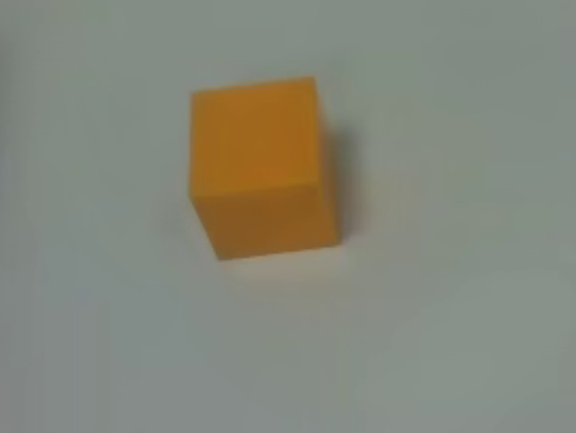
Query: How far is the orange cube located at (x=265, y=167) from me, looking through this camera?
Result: ~33 cm.
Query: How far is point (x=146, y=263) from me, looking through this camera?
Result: ~36 cm.
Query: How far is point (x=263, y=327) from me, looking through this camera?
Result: ~35 cm.
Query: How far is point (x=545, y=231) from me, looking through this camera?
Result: ~35 cm.
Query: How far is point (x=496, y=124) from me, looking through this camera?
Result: ~38 cm.
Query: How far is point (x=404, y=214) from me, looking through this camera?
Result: ~36 cm.
